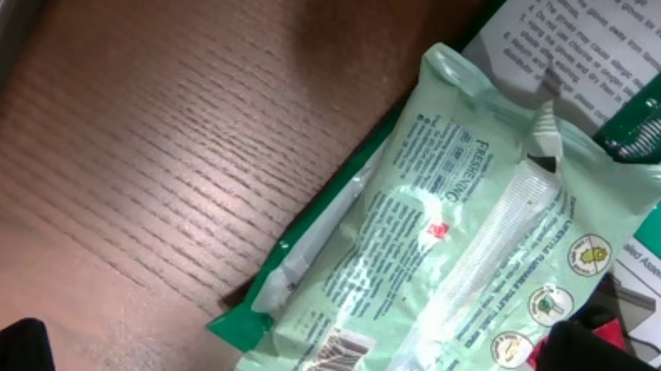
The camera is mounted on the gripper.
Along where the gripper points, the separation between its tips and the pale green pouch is 65 mm.
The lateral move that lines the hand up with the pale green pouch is 53 mm right.
